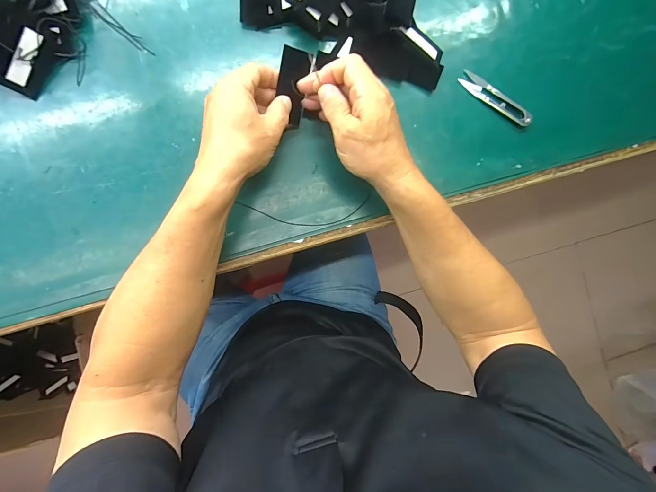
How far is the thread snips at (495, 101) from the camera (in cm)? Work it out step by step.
Endpoints: (459, 78), (527, 126)
Real size: about 10.4 cm
Size in the image = sqrt((527 - 459)^2 + (126 - 78)^2) = 83 px
Focal length: about 320 px
Distance from the camera = focal length * real size / size in the image = 320 * 10.4 / 83 = 40.1 cm
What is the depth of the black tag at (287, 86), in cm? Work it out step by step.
Endpoints: (302, 50), (288, 128)
Real size: about 8.5 cm
Size in the image = sqrt((302 - 288)^2 + (128 - 50)^2) = 79 px
Distance from the camera = focal length * real size / size in the image = 320 * 8.5 / 79 = 34.4 cm
